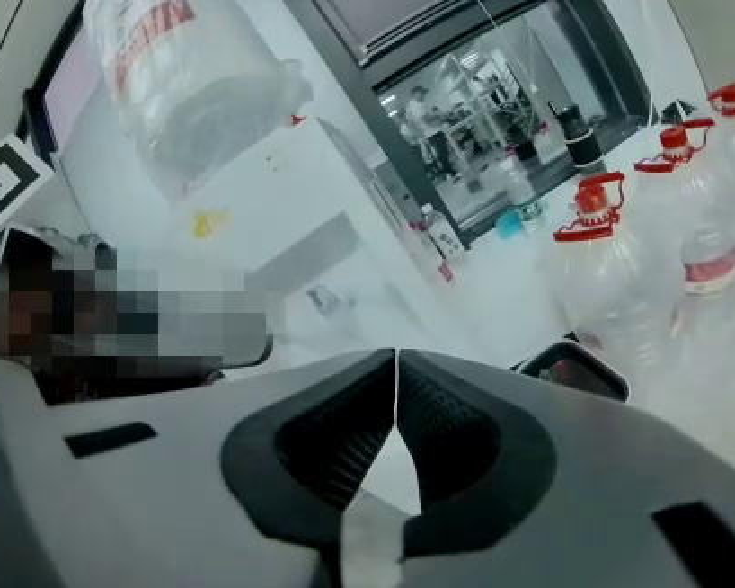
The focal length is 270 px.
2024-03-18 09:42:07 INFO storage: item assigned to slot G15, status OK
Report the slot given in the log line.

The slot is G15.

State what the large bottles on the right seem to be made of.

They seem to be made of clear plastic.

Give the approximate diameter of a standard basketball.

A standard basketball is about 24 centimetres in diameter.

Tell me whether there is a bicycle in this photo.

No, there isn't.

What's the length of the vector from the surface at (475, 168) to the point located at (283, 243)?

Around 0.981 m.

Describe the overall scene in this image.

A gripper with dark, ridged fingers points toward a pale work area holding several large clear bottles with red tops and handles. A window frame behind them shows another room with a person standing in it. Part of the left side is blurred out with a mosaic.

